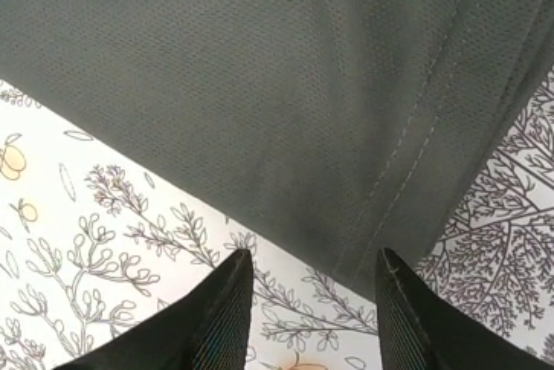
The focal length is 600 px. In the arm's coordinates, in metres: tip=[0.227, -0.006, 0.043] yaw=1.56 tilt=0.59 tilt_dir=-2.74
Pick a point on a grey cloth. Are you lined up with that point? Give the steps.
Grey cloth: pixel (305, 11)
Spot straight below the gripper: (338, 221)
Offset right in the picture ≈ -0.009 m
Offset up in the picture ≈ 0.059 m
Picture right, in the arm's axes = (cos(yaw), sin(yaw)) = (cos(1.56), sin(1.56)) = (0.011, 1.000)
Picture up, in the arm's axes = (-sin(yaw), cos(yaw)) = (-1.000, 0.011)
Move = offset right × picture right + offset up × picture up = -0.009 × (0.011, 1.000) + 0.059 × (-1.000, 0.011) = (-0.059, -0.008) m
New position = tip + move = (0.227, -0.006) + (-0.059, -0.008) = (0.168, -0.014) m
Length of the move = √((-0.059)² + (-0.008)²) = 0.060 m
Lined up (within 0.02 m)? 0.060 ≥ 0.02, so no
